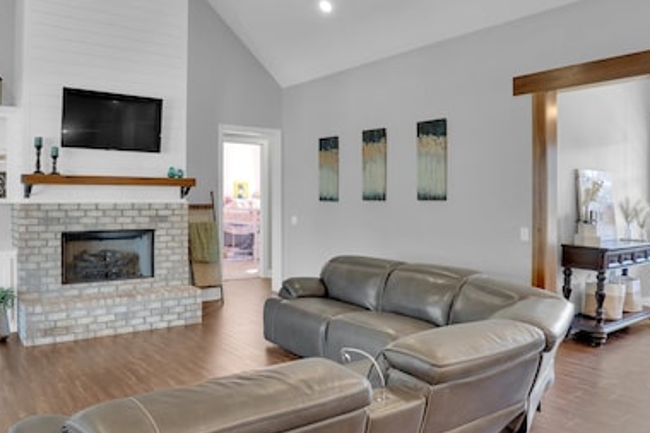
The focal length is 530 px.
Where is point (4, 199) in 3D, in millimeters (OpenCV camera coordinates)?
(-3282, -175, 5224)

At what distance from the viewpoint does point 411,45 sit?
6.11 meters

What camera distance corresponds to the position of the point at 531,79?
5.05 meters

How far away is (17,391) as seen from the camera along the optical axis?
3739 mm

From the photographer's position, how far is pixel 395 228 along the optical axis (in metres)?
6.42

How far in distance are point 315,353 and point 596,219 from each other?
126 inches

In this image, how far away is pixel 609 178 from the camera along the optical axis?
610 centimetres

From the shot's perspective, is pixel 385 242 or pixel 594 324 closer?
pixel 594 324

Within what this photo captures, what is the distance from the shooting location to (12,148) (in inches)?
207

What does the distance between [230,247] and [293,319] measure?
587cm

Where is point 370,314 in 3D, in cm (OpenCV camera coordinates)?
(35, 76, 425)

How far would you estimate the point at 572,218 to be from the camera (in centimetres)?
555

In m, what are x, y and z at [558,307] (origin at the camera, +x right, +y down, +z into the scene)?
(1.24, 0.48, 2.96)

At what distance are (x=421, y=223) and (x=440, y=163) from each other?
72 centimetres

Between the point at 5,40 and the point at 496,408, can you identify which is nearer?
the point at 496,408

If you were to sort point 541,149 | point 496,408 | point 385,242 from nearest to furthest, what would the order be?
point 496,408, point 541,149, point 385,242

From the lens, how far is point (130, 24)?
5.71 meters

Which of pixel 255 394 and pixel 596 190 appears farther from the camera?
pixel 596 190

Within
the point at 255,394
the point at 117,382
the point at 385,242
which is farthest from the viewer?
the point at 385,242

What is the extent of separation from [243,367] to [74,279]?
2354 mm

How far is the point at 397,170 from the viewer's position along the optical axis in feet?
21.0

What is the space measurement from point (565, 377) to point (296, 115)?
5114 mm

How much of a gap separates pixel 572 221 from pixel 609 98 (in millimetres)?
1740
